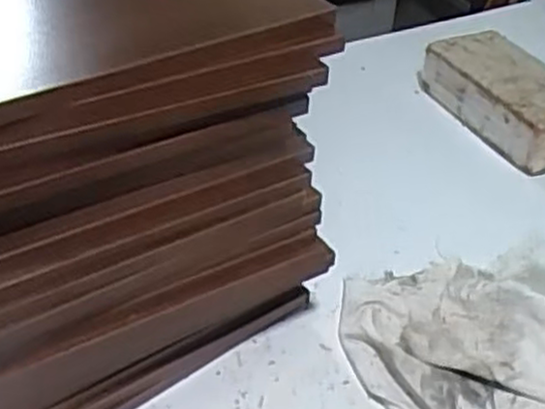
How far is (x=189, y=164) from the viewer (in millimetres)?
473

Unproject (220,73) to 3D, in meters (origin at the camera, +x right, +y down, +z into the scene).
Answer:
(-0.030, -0.076, 0.445)

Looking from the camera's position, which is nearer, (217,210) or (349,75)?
(217,210)

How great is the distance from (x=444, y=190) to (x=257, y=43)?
21.30 inches

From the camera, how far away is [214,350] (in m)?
0.60

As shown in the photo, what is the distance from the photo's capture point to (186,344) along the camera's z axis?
56.6 centimetres

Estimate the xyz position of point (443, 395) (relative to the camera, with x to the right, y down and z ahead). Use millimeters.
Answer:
(129, 144, 568)

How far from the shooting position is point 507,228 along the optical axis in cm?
84.2

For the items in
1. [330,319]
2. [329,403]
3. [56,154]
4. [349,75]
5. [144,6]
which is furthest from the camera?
[349,75]

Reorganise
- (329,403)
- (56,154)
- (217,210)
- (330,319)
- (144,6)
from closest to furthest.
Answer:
1. (56,154)
2. (217,210)
3. (329,403)
4. (330,319)
5. (144,6)

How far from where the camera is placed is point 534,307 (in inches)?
24.38

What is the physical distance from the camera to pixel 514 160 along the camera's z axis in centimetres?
82.6

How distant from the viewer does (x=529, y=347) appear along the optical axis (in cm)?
60.3

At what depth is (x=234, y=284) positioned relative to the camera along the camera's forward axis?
54.4 cm

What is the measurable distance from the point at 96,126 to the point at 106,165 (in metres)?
0.03

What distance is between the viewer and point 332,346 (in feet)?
2.04

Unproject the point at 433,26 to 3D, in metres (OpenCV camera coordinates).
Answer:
(0.232, -0.257, 1.090)

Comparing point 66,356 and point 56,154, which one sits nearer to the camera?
point 56,154

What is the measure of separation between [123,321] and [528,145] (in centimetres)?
48.8

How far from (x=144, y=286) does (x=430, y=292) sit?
0.936 feet

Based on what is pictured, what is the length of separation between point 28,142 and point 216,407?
10.56 inches

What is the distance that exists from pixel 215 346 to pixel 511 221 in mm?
408

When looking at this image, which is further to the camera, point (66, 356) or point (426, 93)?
point (426, 93)
